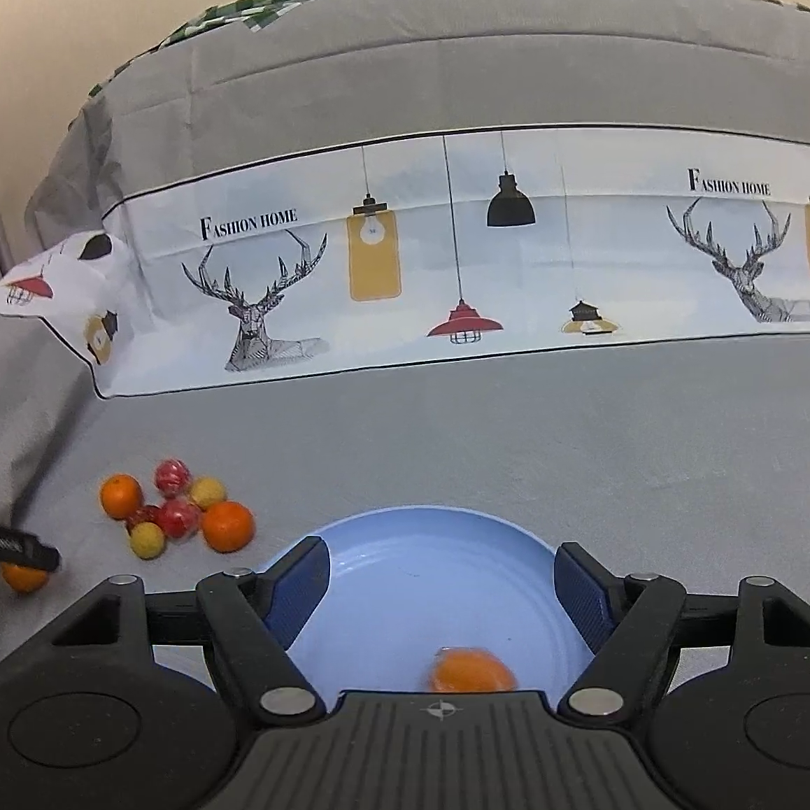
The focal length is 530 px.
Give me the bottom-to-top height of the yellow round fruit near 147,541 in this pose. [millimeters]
20

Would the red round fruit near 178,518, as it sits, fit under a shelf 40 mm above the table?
Yep.

